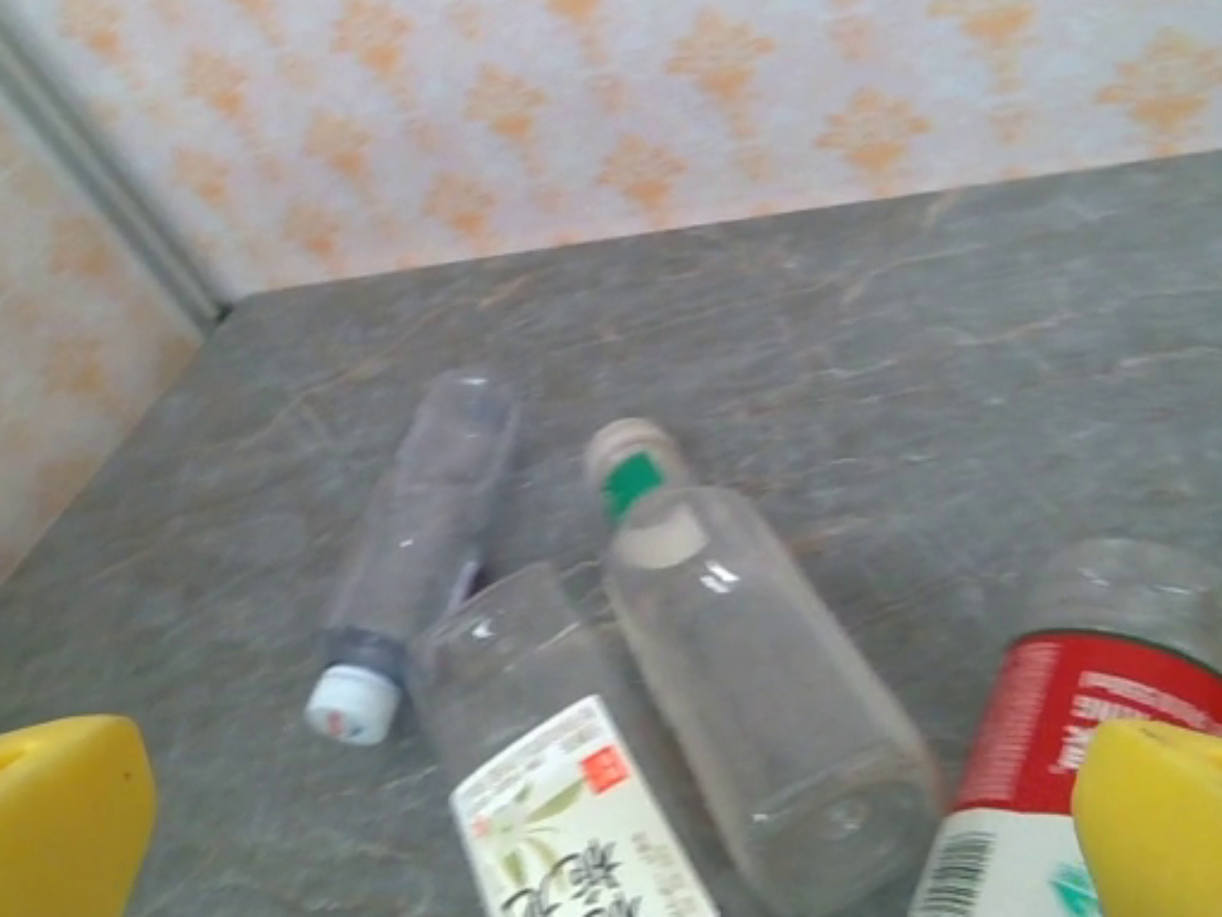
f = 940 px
> To place the white-labelled bottle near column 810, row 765 at the red label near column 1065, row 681, which direction across the image would it travel, left or right? Answer in JSON.
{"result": "right"}
> Is the white-labelled bottle too wide to fit in the gripper, which opens to 0.03 m? Answer in JSON.
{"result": true}
